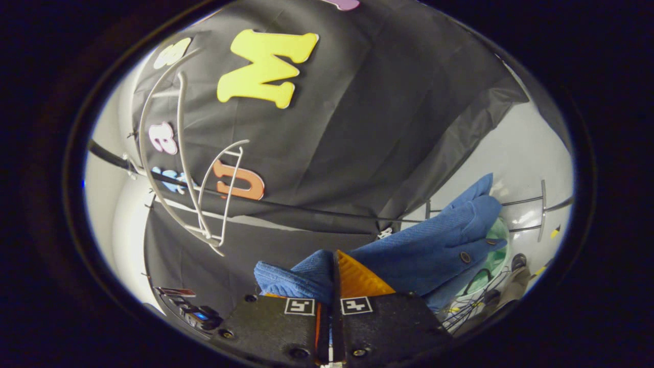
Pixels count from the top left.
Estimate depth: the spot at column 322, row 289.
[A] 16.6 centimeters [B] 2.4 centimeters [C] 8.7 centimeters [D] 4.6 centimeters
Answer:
C
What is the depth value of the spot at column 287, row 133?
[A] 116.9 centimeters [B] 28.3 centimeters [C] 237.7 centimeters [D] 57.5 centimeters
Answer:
D
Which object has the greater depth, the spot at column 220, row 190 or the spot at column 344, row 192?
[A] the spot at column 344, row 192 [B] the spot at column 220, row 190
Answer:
A
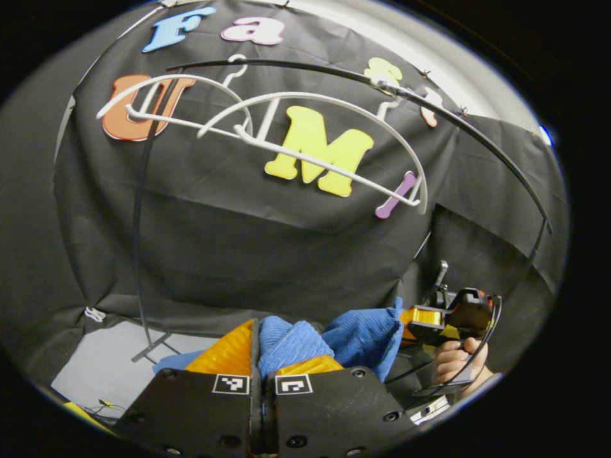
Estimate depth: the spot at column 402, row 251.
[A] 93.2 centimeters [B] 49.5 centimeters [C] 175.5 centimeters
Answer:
A
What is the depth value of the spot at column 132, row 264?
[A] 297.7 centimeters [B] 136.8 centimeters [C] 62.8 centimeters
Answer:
C
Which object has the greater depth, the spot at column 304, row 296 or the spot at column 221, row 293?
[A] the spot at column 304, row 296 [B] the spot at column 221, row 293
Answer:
A
